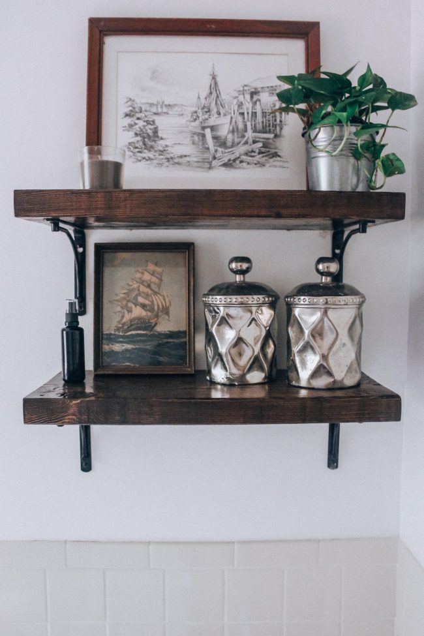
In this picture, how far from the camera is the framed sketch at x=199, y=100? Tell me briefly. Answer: Maybe 1.56 meters.
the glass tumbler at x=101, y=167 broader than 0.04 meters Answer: Yep.
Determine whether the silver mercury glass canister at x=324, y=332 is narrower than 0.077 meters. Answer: Nope.
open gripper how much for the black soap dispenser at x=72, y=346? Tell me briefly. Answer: roughly 0.04 meters
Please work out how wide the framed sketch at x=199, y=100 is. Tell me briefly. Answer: Just about 0.41 meters.
